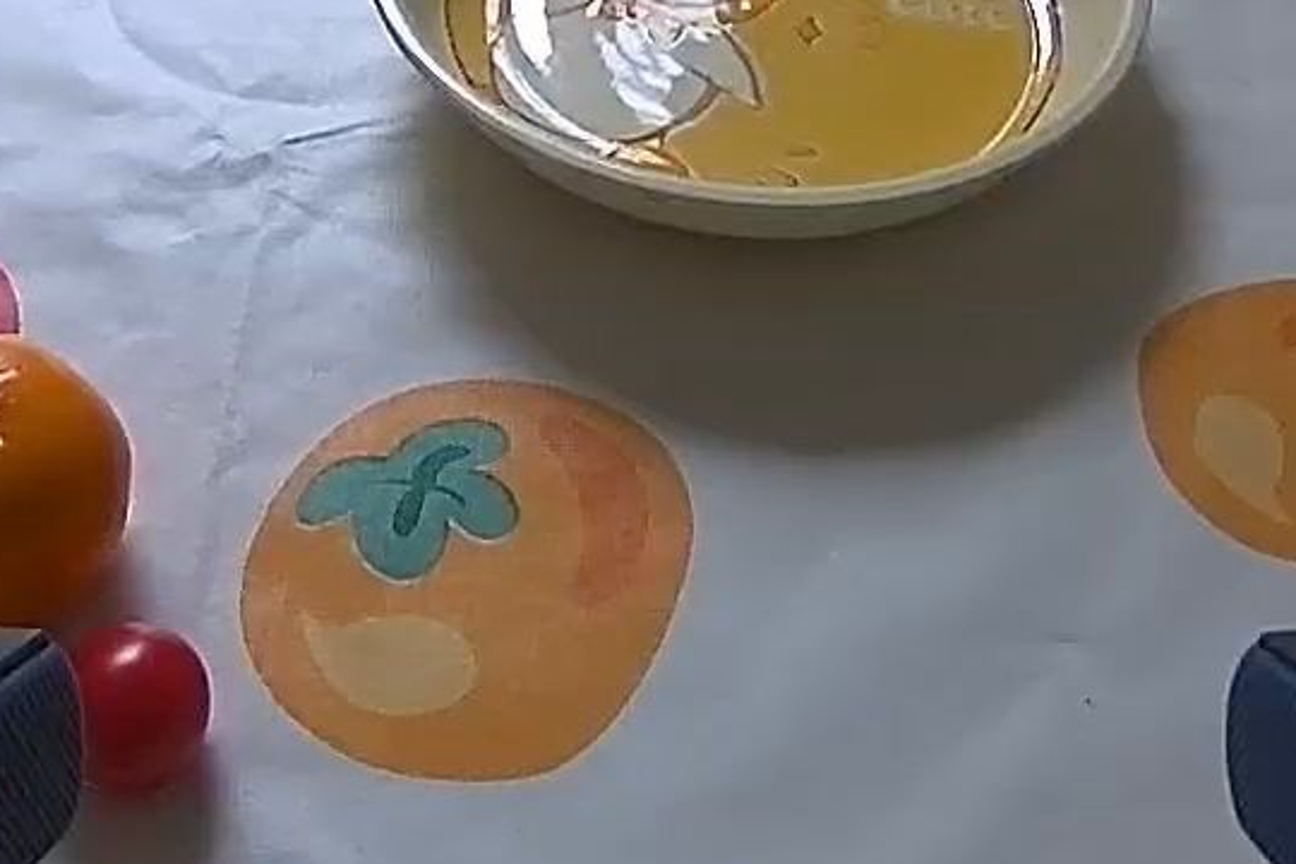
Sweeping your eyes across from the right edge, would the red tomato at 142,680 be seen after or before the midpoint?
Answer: after
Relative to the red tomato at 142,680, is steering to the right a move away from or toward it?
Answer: away from
